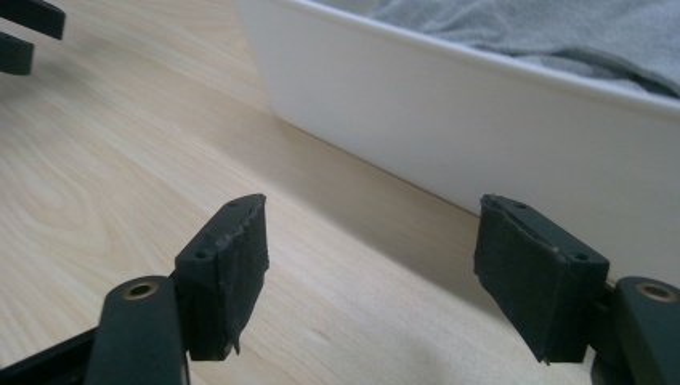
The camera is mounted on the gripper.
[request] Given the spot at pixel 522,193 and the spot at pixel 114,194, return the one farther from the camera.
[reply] the spot at pixel 114,194
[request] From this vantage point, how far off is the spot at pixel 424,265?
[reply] roughly 17 cm
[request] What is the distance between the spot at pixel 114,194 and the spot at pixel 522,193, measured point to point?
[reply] roughly 22 cm
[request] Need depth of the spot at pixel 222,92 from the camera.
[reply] roughly 26 cm
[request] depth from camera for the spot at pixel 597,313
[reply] roughly 7 cm
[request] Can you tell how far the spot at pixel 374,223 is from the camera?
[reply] roughly 18 cm
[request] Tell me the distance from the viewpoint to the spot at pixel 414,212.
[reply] roughly 19 cm
